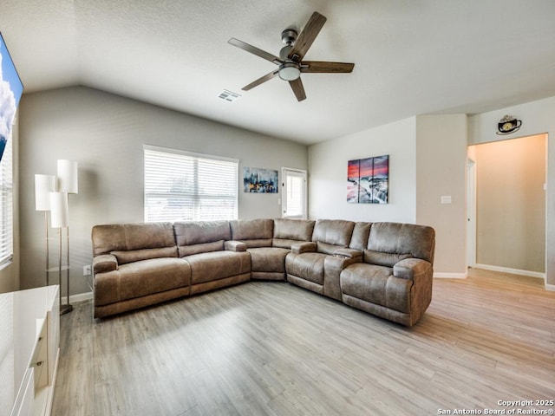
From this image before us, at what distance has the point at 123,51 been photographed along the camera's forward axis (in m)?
2.29

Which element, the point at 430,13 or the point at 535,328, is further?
the point at 535,328

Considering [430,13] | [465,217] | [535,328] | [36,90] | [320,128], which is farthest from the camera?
[320,128]

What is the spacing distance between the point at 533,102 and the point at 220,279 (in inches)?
213

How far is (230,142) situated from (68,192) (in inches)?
105

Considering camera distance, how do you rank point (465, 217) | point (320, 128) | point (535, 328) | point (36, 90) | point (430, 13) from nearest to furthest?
1. point (430, 13)
2. point (535, 328)
3. point (36, 90)
4. point (465, 217)
5. point (320, 128)

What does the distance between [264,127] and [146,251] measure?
10.4 ft

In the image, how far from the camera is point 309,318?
2.46 m

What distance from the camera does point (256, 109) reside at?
148 inches

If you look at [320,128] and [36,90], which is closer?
[36,90]

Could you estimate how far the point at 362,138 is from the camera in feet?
15.7

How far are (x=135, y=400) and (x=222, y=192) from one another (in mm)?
3389

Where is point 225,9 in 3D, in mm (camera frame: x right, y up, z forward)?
(-423, 1603, 1789)

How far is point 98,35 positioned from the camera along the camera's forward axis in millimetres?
2053

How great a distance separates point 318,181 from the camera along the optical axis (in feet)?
18.9

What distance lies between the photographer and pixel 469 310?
2645 mm

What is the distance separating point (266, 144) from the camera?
5.13 metres

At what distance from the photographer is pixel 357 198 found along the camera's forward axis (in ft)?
15.8

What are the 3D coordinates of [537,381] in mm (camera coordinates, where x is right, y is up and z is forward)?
(1832, -1226, 1566)

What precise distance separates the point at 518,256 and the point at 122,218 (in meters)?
6.83

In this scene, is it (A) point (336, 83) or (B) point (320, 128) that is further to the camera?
(B) point (320, 128)

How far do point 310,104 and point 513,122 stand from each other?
321 cm

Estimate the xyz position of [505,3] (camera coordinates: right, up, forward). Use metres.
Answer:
(1.78, 1.60, 1.74)
